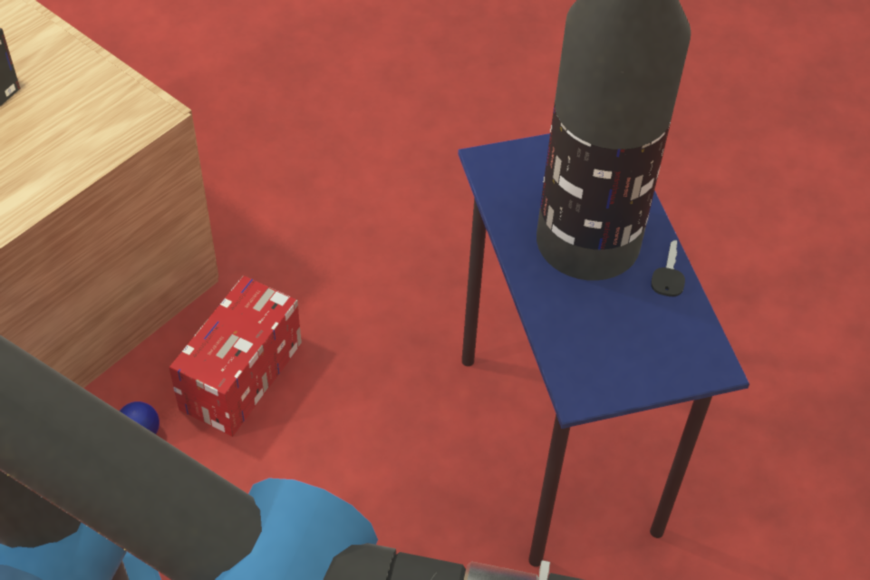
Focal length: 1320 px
Relative to the camera, is the key at (669, 276) nearer than the box at (236, 355)? (Y/N)
Y
From where this photo was taken, how far away is the spot at (114, 74)?
4.2 feet
What's the as-the-crow-flies distance from the key at (669, 276) to the box at (236, 355)?
1.5 feet
The spot at (62, 83) from the spot at (71, 287), distance?
0.6 feet
does the spot at (62, 83) sit further than 7 feet away from the lens
(Y/N)
N
What is the distance between the spot at (246, 557) and the spot at (468, 218), measured point to point?
2.4 feet
Given 10 feet, is the spot at (106, 341) nearer the camera than that? (Y/N)
Y
